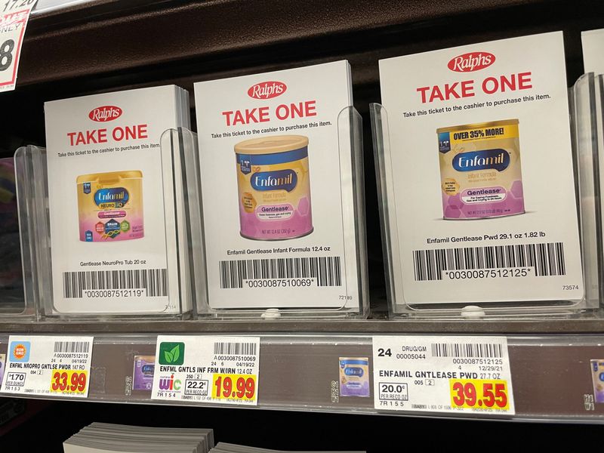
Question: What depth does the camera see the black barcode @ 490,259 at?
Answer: About 0.414 m.

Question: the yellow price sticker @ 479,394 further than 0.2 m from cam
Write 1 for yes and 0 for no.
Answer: 1

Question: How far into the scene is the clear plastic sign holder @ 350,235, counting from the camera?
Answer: I'd estimate 0.437 m.

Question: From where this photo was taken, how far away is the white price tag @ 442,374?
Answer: I'd estimate 0.388 m.

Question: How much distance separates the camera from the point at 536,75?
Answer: About 0.410 m from the camera.

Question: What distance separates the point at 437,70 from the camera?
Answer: Approximately 0.426 m.

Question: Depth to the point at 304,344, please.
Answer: Close to 0.413 m.

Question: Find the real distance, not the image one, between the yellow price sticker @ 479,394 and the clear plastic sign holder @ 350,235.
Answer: Somewhere around 0.120 m.

